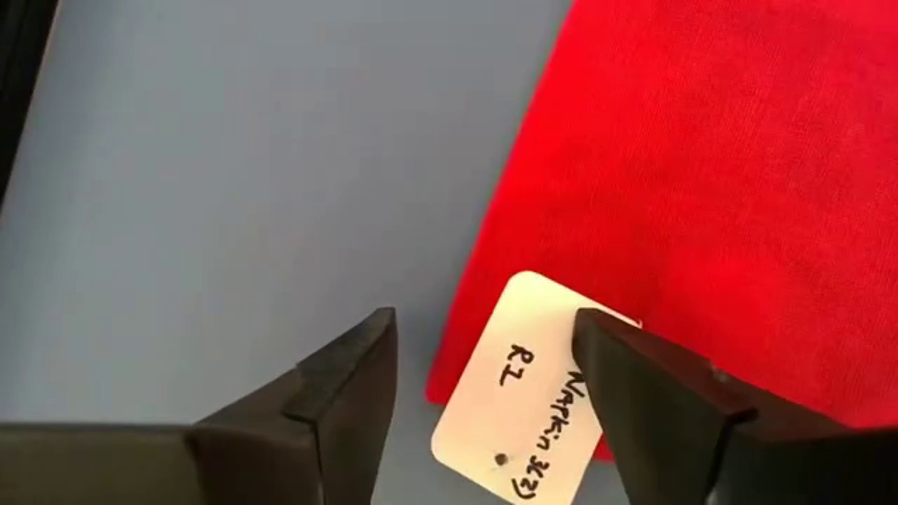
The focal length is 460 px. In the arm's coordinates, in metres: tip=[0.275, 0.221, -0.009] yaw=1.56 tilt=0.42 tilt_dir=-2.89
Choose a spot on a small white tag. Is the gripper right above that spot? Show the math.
Small white tag: pixel (526, 386)
Where the gripper would land: (495, 335)
Offset right in the image ~ 0.007 m
Offset up in the image ~ -0.012 m
Image right, in the arm's axes = (cos(yaw), sin(yaw)) = (cos(1.56), sin(1.56)) = (0.011, 1.000)
Image up, in the arm's axes = (-sin(yaw), cos(yaw)) = (-1.000, 0.011)
Move = offset right * image right + offset up * image up = 0.007 * (0.011, 1.000) + (-0.012) * (-1.000, 0.011) = (0.012, 0.007) m
New position = tip + move = (0.275, 0.221) + (0.012, 0.007) = (0.287, 0.228) m
Length of the move = sqrt(0.012**2 + 0.007**2) = 0.014 m
Lined up (within 0.02 m)? 0.014 < 0.02, so yes
